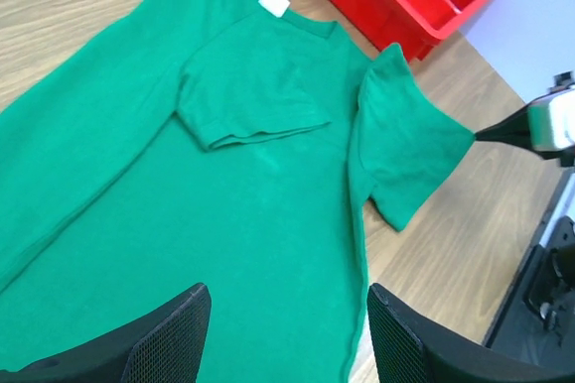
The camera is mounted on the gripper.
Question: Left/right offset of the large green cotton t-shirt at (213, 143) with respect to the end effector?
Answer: 8.1 centimetres left

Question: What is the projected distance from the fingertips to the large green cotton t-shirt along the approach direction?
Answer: 23.7 centimetres

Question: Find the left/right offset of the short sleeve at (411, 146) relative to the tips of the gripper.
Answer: 14.5 centimetres right

